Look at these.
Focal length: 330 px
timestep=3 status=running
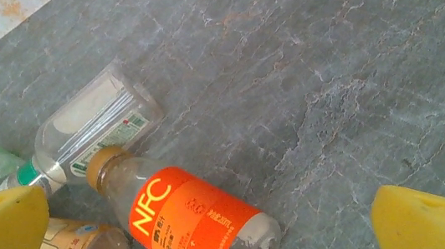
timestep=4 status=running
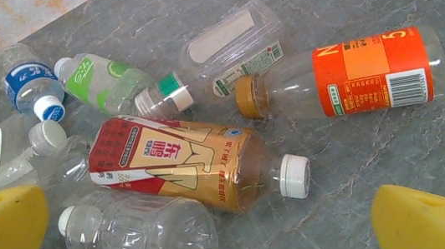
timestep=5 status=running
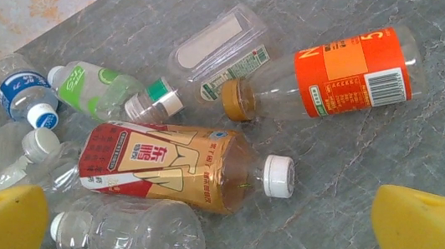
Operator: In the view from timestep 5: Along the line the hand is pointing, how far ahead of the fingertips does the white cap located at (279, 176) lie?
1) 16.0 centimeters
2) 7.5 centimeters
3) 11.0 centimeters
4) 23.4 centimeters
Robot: 3) 11.0 centimeters
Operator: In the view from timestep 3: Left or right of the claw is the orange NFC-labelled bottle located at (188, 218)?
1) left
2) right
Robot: 1) left
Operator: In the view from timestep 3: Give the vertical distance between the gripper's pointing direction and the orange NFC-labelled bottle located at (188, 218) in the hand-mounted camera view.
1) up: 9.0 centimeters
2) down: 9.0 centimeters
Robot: 2) down: 9.0 centimeters
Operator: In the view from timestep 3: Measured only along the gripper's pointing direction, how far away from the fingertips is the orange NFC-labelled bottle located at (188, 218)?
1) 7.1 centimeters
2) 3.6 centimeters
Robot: 1) 7.1 centimeters
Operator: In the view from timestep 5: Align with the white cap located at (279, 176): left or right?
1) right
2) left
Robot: 1) right
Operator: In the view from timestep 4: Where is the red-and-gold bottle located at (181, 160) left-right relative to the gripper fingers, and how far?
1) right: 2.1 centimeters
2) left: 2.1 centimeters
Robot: 2) left: 2.1 centimeters
